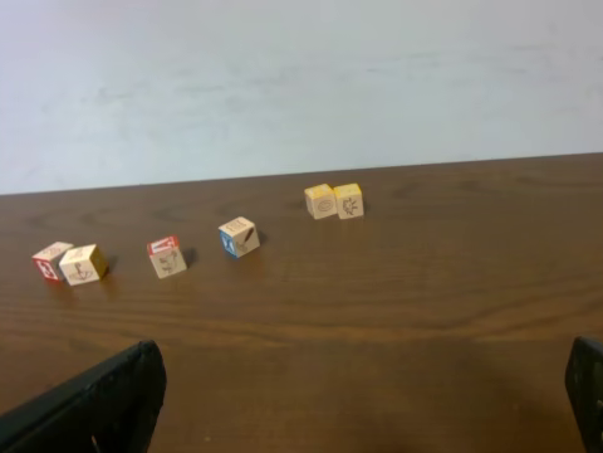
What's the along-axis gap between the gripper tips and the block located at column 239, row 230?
31.7 centimeters
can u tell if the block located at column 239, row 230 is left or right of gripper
Left
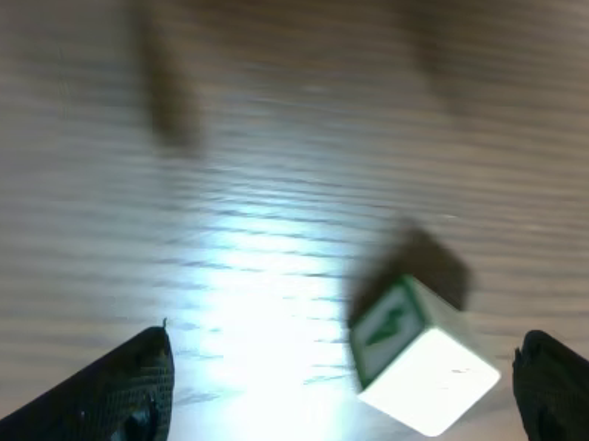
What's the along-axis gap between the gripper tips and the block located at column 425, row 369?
2.7 centimeters
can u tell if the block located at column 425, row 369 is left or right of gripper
Right
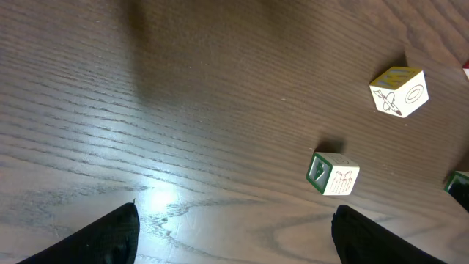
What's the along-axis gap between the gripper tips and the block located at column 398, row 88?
11.8 centimeters
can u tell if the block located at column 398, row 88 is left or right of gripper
Right
